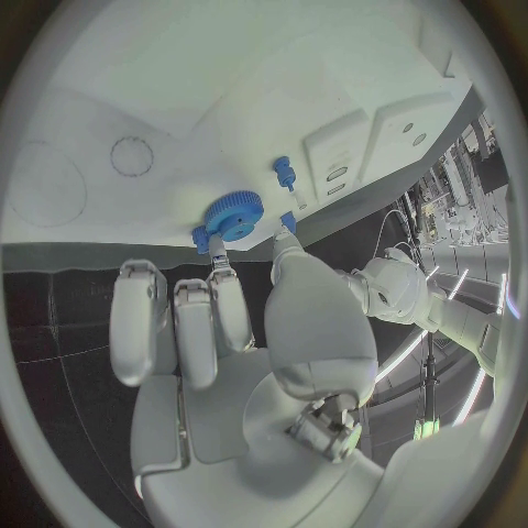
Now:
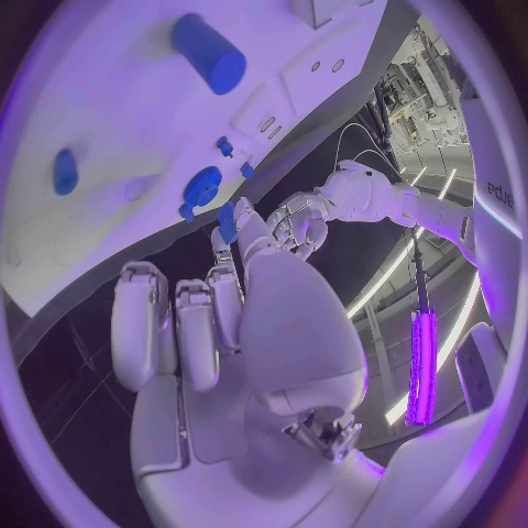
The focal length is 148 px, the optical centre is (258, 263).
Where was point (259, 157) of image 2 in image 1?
[305, 212]
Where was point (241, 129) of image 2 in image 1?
[312, 159]
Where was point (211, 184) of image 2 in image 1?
[247, 216]
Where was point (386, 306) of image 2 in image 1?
[379, 402]
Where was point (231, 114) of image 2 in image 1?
[310, 129]
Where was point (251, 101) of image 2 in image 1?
[339, 126]
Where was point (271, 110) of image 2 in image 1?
[350, 156]
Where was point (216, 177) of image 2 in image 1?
[255, 210]
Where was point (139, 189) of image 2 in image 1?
[138, 161]
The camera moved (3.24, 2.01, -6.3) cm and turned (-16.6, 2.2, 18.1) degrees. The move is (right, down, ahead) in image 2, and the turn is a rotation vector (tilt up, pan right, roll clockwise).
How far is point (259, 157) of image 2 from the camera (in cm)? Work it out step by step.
Match in image 1: (305, 212)
Lens distortion: too large to triangulate
Depth ≈ 27.2 cm
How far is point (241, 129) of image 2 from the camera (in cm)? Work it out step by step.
Match in image 1: (312, 159)
Lens distortion: too large to triangulate
Depth ≈ 14.2 cm
